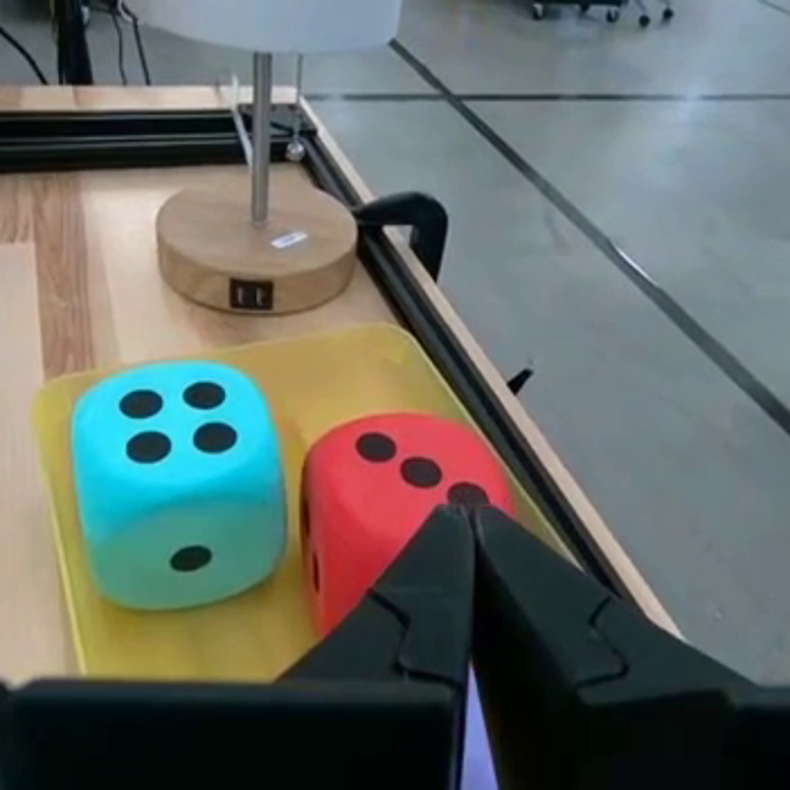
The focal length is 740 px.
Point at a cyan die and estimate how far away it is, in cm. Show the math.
Pixel: (174, 426)
Edge pixels: (162, 366), (196, 604)
Size in pixels = sqrt((196 - 162)^2 + (604 - 366)^2) = 240 px
True size ≈ 10.4 cm
Depth = focal length * true size / size in pixels = 740 * 10.4 / 240 = 32.1 cm
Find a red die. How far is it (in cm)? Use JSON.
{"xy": [399, 462], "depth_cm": 29.9}
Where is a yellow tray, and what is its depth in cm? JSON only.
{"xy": [343, 374], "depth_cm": 46.0}
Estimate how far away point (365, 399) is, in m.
0.45
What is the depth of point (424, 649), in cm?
6.3
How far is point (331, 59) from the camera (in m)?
3.33
